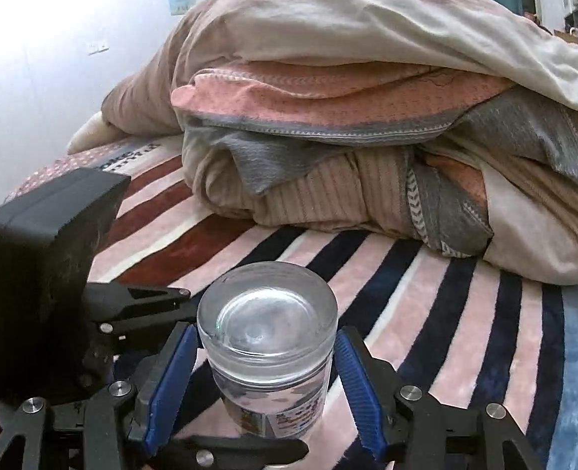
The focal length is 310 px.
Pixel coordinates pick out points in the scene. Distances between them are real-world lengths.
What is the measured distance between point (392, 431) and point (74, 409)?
0.285ft

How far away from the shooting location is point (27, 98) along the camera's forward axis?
52.70 inches

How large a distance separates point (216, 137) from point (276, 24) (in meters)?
0.161

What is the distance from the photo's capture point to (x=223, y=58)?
1.407ft

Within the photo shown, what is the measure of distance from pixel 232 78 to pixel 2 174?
81.03 inches

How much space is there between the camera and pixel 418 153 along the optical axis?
364 millimetres

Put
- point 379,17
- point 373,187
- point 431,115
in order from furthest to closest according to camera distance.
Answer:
point 373,187 > point 431,115 > point 379,17

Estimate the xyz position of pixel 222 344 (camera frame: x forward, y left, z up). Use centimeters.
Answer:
(10.8, 2.4, -4.1)

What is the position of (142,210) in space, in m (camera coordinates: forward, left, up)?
(0.478, 0.245, 0.044)

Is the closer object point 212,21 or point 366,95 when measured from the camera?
point 366,95

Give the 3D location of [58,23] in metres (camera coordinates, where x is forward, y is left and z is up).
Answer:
(1.306, 1.544, 1.536)

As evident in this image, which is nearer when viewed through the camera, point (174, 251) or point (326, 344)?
point (326, 344)

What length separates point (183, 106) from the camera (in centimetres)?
37.1

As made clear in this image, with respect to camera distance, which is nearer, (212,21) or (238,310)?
(238,310)

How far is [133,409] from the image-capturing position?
0.214 ft

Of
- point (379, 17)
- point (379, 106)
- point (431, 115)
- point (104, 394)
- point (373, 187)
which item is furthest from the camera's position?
point (373, 187)

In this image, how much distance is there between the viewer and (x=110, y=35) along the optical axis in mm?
1681

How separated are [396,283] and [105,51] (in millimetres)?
2479

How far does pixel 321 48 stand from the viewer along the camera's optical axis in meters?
0.301

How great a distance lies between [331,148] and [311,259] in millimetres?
132

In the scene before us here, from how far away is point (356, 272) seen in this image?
1.080 ft

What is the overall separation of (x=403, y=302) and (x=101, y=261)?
1.266 feet

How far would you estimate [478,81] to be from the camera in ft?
0.813
